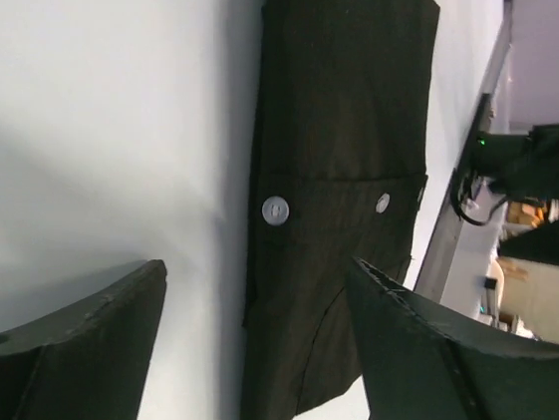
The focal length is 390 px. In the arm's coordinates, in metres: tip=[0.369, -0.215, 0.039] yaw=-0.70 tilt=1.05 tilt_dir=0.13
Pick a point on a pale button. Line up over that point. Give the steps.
Pale button: pixel (276, 207)
Where the gripper would land: (202, 252)
Gap right in the picture ≈ 0.021 m
Gap up in the picture ≈ 0.020 m
Picture right, in the arm's axes = (cos(yaw), sin(yaw)) = (cos(-0.70), sin(-0.70)) = (0.765, -0.644)
Picture up, in the arm's axes = (-sin(yaw), cos(yaw)) = (0.644, 0.765)
Move = gap right × picture right + gap up × picture up = 0.021 × (0.765, -0.644) + 0.020 × (0.644, 0.765) = (0.029, 0.002) m
Target = tip + move = (0.369, -0.215) + (0.029, 0.002) = (0.398, -0.213) m
Distance to move = √(0.029² + 0.002²) = 0.029 m
Lined up before moving (within 0.02 m)? 0.029 ≥ 0.02, so no
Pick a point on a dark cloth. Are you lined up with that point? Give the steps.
Dark cloth: pixel (349, 44)
Where the gripper would land: (202, 252)
Gap right in the picture ≈ 0.069 m
Gap up in the picture ≈ 0.091 m
Picture right, in the arm's axes = (cos(yaw), sin(yaw)) = (cos(-0.70), sin(-0.70)) = (0.765, -0.644)
Picture up, in the arm's axes = (-sin(yaw), cos(yaw)) = (0.644, 0.765)
Move = gap right × picture right + gap up × picture up = 0.069 × (0.765, -0.644) + 0.091 × (0.644, 0.765) = (0.111, 0.025) m
Target = tip + move = (0.369, -0.215) + (0.111, 0.025) = (0.480, -0.190) m
Distance to move = √(0.111² + 0.025²) = 0.114 m
Lined up (within 0.02 m)? 0.114 ≥ 0.02, so no
